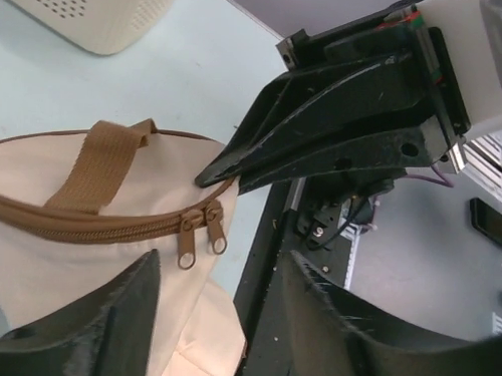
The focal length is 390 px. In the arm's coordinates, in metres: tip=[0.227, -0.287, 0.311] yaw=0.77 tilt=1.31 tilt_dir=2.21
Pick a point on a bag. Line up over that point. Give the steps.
Bag: pixel (70, 206)
Going straight down, the gripper lands at: (174, 287)
Offset right in the picture ≈ -0.052 m
Offset up in the picture ≈ 0.034 m
Picture right, in the arm's axes = (cos(yaw), sin(yaw)) = (cos(0.77), sin(0.77)) = (0.718, 0.696)
Picture up, in the arm's axes = (-sin(yaw), cos(yaw)) = (-0.696, 0.718)
Move = offset right × picture right + offset up × picture up = -0.052 × (0.718, 0.696) + 0.034 × (-0.696, 0.718) = (-0.061, -0.012) m
Target = tip + move = (0.227, -0.287) + (-0.061, -0.012) = (0.166, -0.299) m
Length of the move = √((-0.061)² + (-0.012)²) = 0.062 m
Lined up before the move (within 0.02 m)? 0.062 ≥ 0.02, so no
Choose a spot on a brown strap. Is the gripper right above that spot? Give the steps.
Brown strap: pixel (110, 145)
Going straight down, the gripper lands at: (174, 287)
Offset right in the picture ≈ -0.041 m
Offset up in the picture ≈ 0.059 m
Picture right, in the arm's axes = (cos(yaw), sin(yaw)) = (cos(0.77), sin(0.77)) = (0.718, 0.696)
Picture up, in the arm's axes = (-sin(yaw), cos(yaw)) = (-0.696, 0.718)
Move = offset right × picture right + offset up × picture up = -0.041 × (0.718, 0.696) + 0.059 × (-0.696, 0.718) = (-0.071, 0.014) m
Target = tip + move = (0.227, -0.287) + (-0.071, 0.014) = (0.156, -0.273) m
Length of the move = √((-0.071)² + 0.014²) = 0.072 m
Lined up (within 0.02 m)? 0.072 ≥ 0.02, so no
